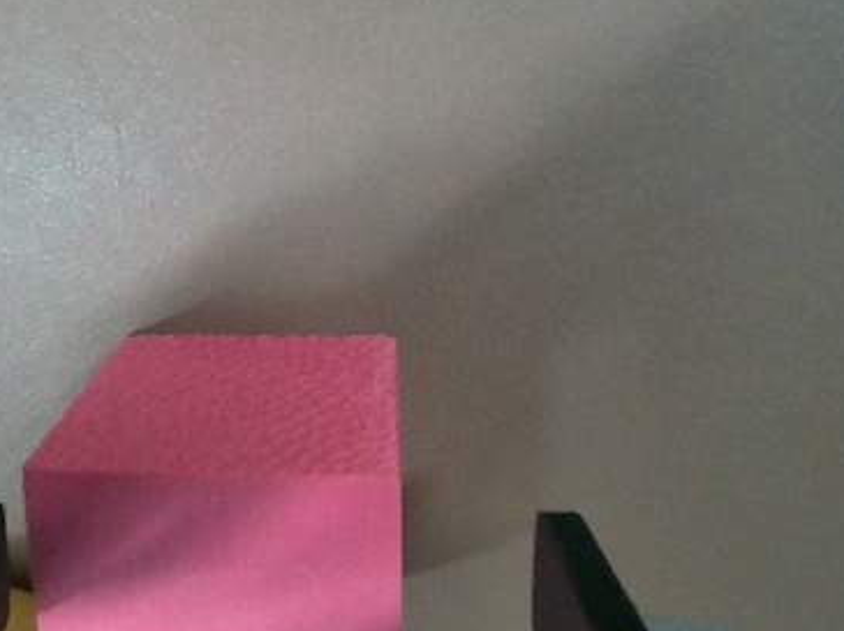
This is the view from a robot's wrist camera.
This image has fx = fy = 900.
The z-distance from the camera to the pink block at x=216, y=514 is 5 inches.
